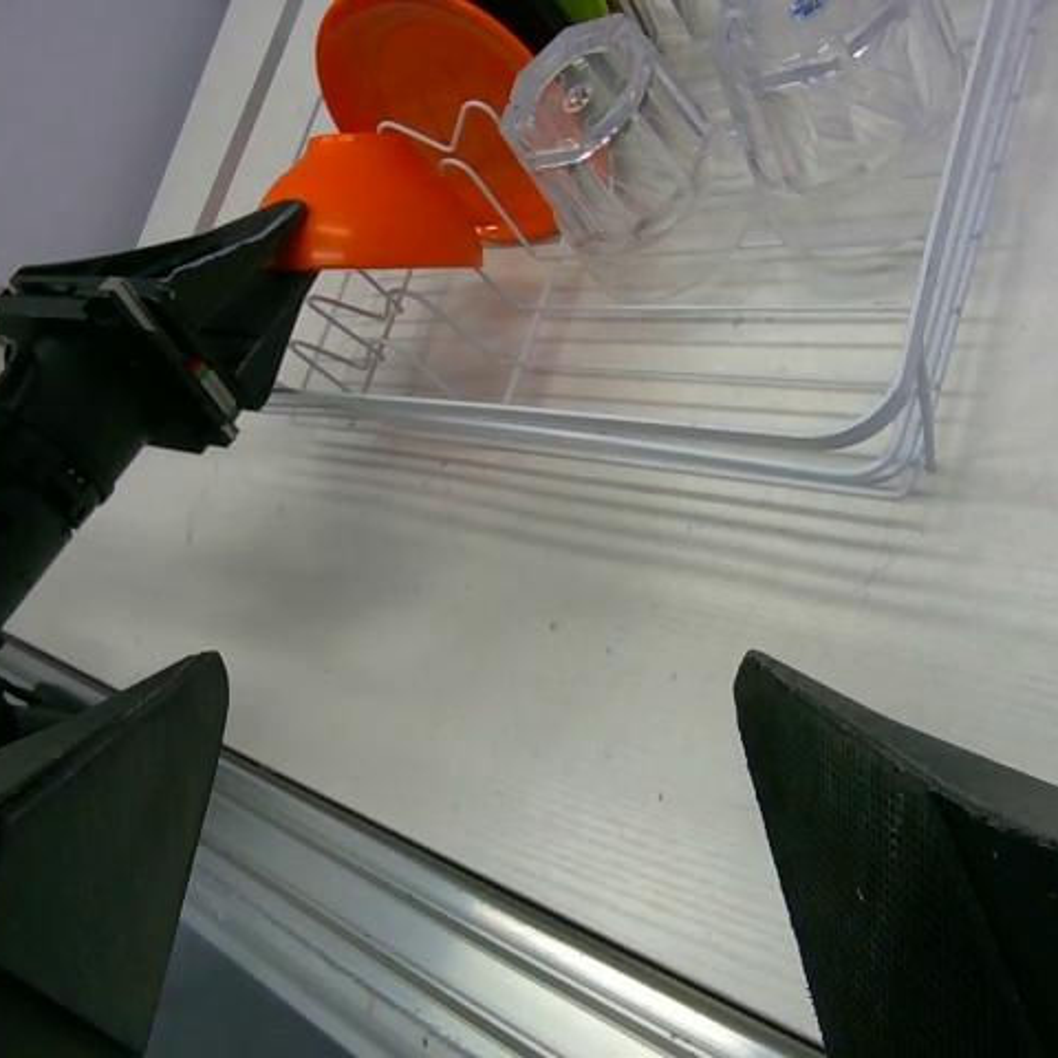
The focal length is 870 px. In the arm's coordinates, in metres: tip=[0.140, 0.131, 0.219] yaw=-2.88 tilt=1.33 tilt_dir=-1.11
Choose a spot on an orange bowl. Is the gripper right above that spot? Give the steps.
Orange bowl: pixel (384, 210)
Spot straight below the gripper: (844, 773)
Error right in the image ≈ -0.117 m
Error up in the image ≈ 0.226 m
Image right, in the arm's axes = (cos(yaw), sin(yaw)) = (cos(-2.88), sin(-2.88)) = (-0.966, -0.259)
Image up, in the arm's axes = (-sin(yaw), cos(yaw)) = (0.259, -0.966)
Move = error right × image right + error up × image up = -0.117 × (-0.966, -0.259) + 0.226 × (0.259, -0.966) = (0.172, -0.188) m
Goal = tip + move = (0.140, 0.131) + (0.172, -0.188) = (0.312, -0.057) m
Distance to move = √(0.172² + (-0.188)²) = 0.255 m
Lined up (within 0.02 m)? 0.255 ≥ 0.02, so no
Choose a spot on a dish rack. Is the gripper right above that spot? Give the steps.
Dish rack: pixel (801, 373)
Spot straight below the gripper: (844, 773)
Error right in the image ≈ 0.007 m, after correcting for the viewing angle (in raw pixels, the point is left of the landing spot)
Error up in the image ≈ 0.162 m
Image right, in the arm's axes = (cos(yaw), sin(yaw)) = (cos(-2.88), sin(-2.88)) = (-0.966, -0.259)
Image up, in the arm's axes = (-sin(yaw), cos(yaw)) = (0.259, -0.966)
Move = error right × image right + error up × image up = 0.007 × (-0.966, -0.259) + 0.162 × (0.259, -0.966) = (0.035, -0.158) m
Goal = tip + move = (0.140, 0.131) + (0.035, -0.158) = (0.175, -0.027) m
Distance to move = √(0.035² + (-0.158)²) = 0.162 m
Lined up (within 0.02 m)? 0.162 ≥ 0.02, so no
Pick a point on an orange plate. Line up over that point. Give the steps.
Orange plate: pixel (400, 60)
Spot straight below the gripper: (844, 773)
Error right in the image ≈ -0.121 m
Error up in the image ≈ 0.328 m
Image right, in the arm's axes = (cos(yaw), sin(yaw)) = (cos(-2.88), sin(-2.88)) = (-0.966, -0.259)
Image up, in the arm's axes = (-sin(yaw), cos(yaw)) = (0.259, -0.966)
Move = error right × image right + error up × image up = -0.121 × (-0.966, -0.259) + 0.328 × (0.259, -0.966) = (0.202, -0.286) m
Goal = tip + move = (0.140, 0.131) + (0.202, -0.286) = (0.342, -0.155) m
Distance to move = √(0.202² + (-0.286)²) = 0.350 m
Lined up already (within 0.02 m)? 0.350 ≥ 0.02, so no
